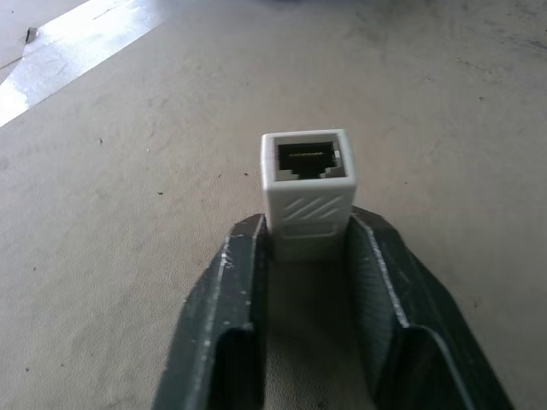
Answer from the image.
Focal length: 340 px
Tell me how wide the white coupler is. Tell me briefly.
0.021 m wide.
How long is the white coupler physically? Tell me briefly.
0.035 m or so.
